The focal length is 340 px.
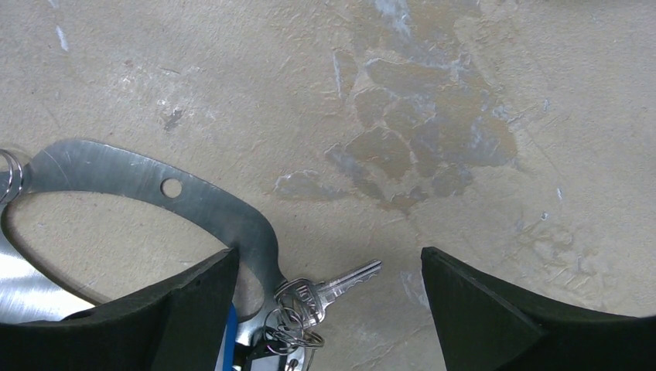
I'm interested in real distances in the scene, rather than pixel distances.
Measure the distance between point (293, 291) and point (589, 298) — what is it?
0.155 meters

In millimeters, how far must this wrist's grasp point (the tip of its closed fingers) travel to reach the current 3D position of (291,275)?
25

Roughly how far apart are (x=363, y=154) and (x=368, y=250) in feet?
0.151

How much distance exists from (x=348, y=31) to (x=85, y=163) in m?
0.128

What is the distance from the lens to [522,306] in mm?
80

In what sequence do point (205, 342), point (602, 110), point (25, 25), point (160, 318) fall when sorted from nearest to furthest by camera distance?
1. point (160, 318)
2. point (205, 342)
3. point (25, 25)
4. point (602, 110)

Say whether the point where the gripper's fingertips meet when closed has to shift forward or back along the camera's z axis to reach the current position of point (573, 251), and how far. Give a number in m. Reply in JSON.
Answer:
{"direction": "forward", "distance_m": 0.023}

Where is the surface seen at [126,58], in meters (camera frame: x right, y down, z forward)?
(-0.088, -0.056, 0.140)

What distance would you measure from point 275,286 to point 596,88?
0.182 metres

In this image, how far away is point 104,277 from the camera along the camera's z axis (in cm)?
15.0

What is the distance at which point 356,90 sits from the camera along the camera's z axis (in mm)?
151

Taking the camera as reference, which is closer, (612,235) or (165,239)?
(165,239)

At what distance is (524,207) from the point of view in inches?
6.52

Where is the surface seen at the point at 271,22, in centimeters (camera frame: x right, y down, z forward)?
(-2.7, -7.2, 14.4)

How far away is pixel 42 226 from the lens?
145mm

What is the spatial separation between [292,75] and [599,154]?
6.14 inches

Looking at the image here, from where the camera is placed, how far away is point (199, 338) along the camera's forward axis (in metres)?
0.105

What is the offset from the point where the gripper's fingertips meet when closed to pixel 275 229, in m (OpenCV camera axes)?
(-0.025, -0.008, 0.007)

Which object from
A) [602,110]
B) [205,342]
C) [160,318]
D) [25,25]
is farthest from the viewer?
[602,110]

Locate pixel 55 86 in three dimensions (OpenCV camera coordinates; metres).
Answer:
(-0.117, -0.043, 0.139)

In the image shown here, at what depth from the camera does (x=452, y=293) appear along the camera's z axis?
0.369 ft

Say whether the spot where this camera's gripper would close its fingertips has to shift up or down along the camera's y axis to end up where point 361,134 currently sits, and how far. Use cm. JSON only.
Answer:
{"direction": "up", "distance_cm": 5.2}

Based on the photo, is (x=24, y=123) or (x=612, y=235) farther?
(x=612, y=235)

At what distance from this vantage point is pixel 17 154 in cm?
14.0

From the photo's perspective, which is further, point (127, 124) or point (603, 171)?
point (603, 171)

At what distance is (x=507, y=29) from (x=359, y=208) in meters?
0.108

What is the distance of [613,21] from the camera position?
0.159m
